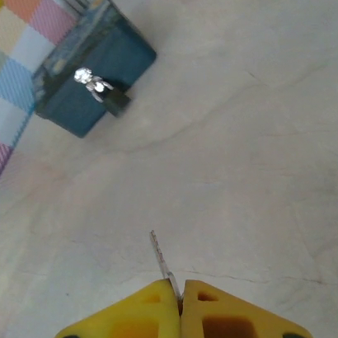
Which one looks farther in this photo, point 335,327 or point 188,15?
point 188,15

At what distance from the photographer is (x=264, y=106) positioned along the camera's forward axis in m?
0.290

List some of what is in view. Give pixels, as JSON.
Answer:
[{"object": "key", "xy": [161, 256]}]

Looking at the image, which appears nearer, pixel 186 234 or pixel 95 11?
pixel 186 234

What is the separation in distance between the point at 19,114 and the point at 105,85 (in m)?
0.399

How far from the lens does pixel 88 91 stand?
44.0 cm

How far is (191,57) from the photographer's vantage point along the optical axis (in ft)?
1.296

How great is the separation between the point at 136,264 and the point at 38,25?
0.665 metres

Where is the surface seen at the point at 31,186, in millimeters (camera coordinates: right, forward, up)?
(-226, 535, -29)

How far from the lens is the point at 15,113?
2.407ft

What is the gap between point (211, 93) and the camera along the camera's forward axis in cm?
34.4

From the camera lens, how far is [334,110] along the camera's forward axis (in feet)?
0.801

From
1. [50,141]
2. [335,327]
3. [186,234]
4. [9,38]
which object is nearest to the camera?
[335,327]

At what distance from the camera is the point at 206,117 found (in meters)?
0.333

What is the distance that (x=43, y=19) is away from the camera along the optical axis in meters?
0.756

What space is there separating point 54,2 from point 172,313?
85.8 cm

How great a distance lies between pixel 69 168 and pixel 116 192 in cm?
13.1

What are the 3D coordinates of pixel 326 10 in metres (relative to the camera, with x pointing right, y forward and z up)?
(0.142, 0.291, 0.143)
